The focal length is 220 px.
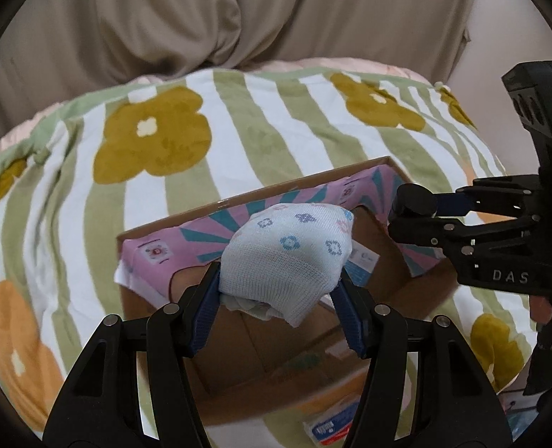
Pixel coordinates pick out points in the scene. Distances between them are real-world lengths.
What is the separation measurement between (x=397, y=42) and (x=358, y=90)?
51.0cm

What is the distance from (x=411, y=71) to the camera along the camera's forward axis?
65.9 cm

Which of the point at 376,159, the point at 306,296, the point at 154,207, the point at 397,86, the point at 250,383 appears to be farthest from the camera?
the point at 397,86

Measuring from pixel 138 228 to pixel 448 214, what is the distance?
0.257m

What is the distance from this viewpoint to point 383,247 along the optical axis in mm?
281

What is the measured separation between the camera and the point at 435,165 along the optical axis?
0.341 metres

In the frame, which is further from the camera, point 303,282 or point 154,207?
point 154,207

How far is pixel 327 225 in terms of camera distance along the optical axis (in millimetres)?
99

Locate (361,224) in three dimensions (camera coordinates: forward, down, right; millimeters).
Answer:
(298, 1, 121)

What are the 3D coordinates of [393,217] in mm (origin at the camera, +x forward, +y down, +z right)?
(140, -4, 83)

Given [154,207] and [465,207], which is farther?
[154,207]

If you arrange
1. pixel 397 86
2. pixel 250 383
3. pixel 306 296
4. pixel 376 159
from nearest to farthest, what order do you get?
pixel 306 296, pixel 250 383, pixel 376 159, pixel 397 86

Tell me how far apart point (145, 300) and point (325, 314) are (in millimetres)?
191

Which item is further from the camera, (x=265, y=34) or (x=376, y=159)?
(x=265, y=34)

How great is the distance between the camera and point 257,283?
9.4cm

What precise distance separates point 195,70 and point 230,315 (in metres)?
0.584

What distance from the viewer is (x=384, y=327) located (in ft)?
0.214

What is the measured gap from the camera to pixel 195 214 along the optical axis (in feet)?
0.598

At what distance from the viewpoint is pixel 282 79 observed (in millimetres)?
468

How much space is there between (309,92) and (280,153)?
23.6 centimetres

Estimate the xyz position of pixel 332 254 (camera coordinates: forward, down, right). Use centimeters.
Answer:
(9.3, 1.4, 2.5)

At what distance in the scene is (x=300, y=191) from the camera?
8.34 inches

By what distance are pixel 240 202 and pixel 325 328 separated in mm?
168
